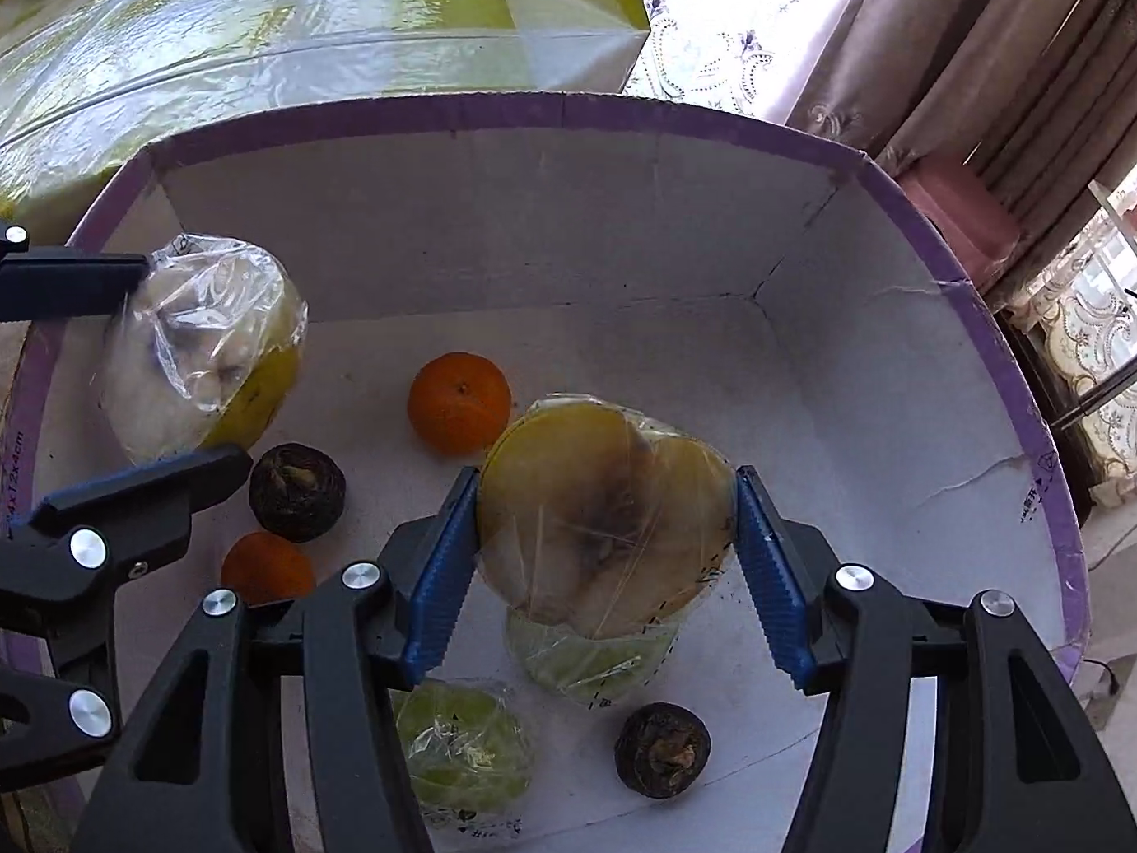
For the pink stool at (949, 194) and the dark fruit at (661, 752), which is farther from the camera?
Answer:
pink stool
Estimate the large orange at (460, 398)'s real width, not how big it looks in the image. (Unit: cm) Digits only.
Answer:
4.1
Which is at a greater distance from the camera, the large orange at (460, 398) or the green fruit at (464, 744)?
Answer:
large orange
